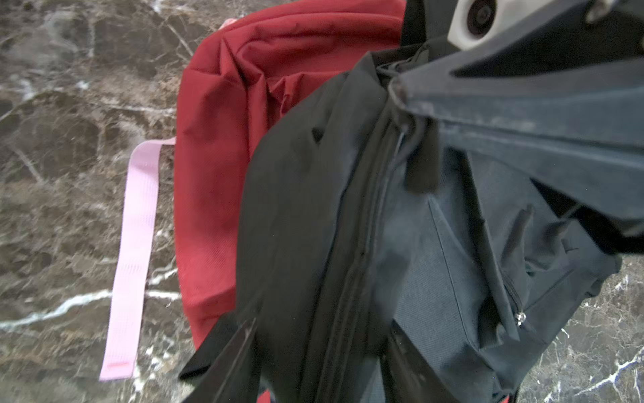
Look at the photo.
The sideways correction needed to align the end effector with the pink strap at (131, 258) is 18.7 cm to the left.
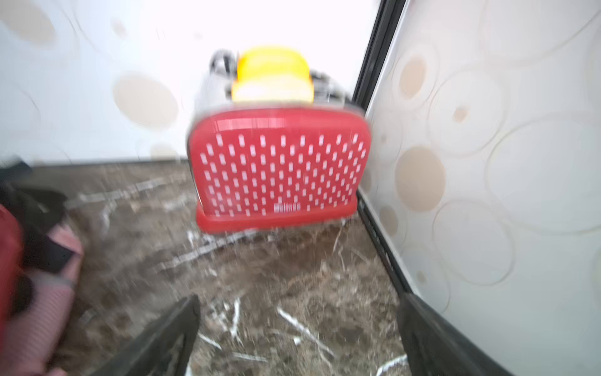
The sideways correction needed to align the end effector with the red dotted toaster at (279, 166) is 2.8 cm to the left.
